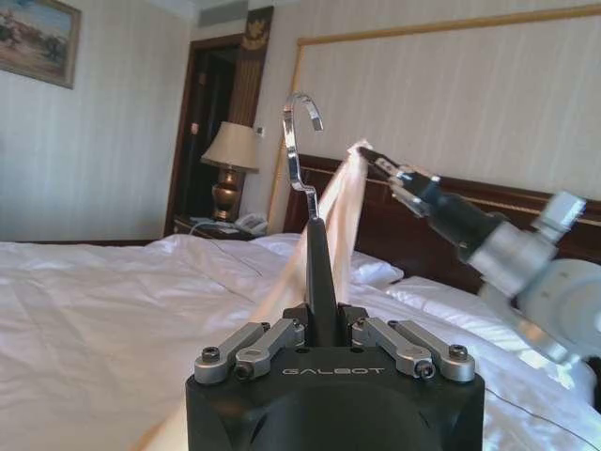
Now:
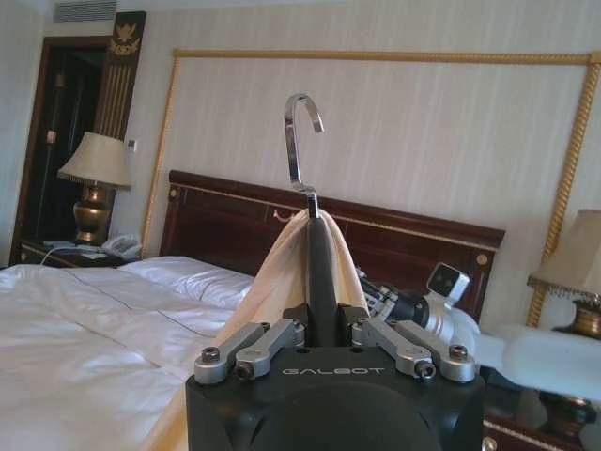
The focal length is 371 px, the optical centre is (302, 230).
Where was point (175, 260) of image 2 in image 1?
[296, 237]
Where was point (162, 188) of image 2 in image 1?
[286, 170]
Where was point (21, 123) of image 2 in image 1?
[172, 118]
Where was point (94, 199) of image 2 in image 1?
[228, 181]
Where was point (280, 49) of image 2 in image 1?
[403, 25]
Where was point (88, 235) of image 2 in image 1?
[224, 213]
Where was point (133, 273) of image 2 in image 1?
[262, 246]
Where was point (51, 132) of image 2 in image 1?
[194, 125]
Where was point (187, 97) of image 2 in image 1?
[310, 83]
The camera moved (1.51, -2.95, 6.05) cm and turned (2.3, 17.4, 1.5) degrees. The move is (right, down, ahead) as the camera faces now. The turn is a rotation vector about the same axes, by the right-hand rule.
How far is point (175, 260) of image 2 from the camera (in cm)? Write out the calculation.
Same point in image 1: (296, 237)
Lens distortion: small
Without the rotation = (296, 237) rotated by (-2.3, -17.4, -1.5) degrees = (179, 255)
Disparity in y = 255 - 260 = -5 px, too small to triangulate
Depth by eye ≈ 210.3 cm
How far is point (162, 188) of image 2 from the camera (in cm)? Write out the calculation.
Same point in image 1: (286, 170)
Lens distortion: small
Without the rotation = (286, 170) rotated by (-2.3, -17.4, -1.5) degrees = (167, 184)
Disparity in x = 167 - 162 = 5 px, too small to triangulate
Depth by eye ≈ 250.4 cm
